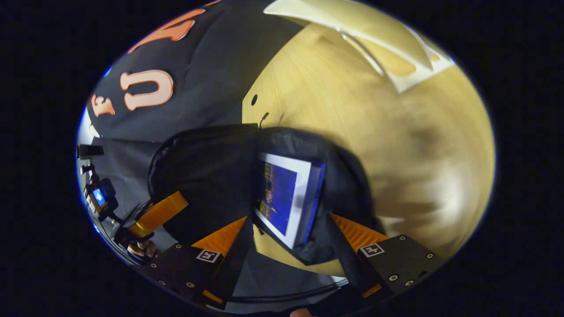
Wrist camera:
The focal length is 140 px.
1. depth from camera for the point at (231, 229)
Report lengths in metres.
0.116 m
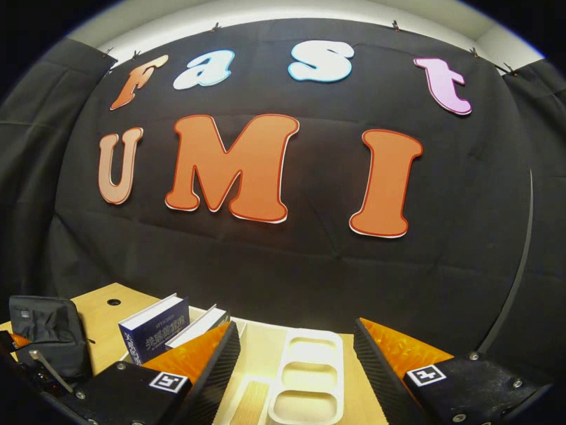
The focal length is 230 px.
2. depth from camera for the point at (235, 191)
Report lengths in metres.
0.538 m
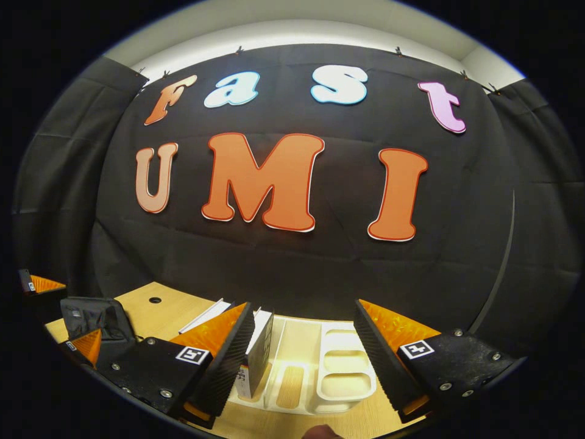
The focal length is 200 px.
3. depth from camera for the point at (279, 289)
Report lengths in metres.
0.598 m
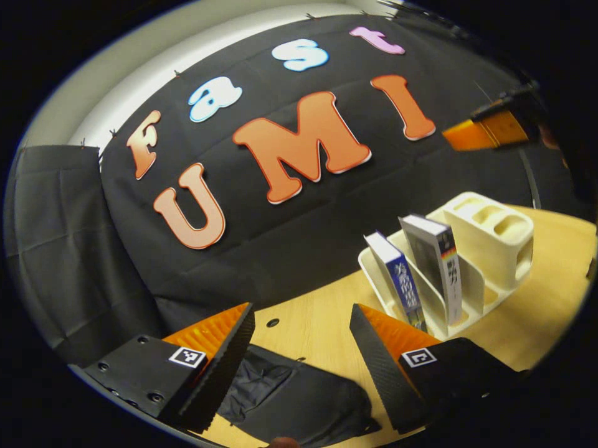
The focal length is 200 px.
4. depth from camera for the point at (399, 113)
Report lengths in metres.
0.471 m
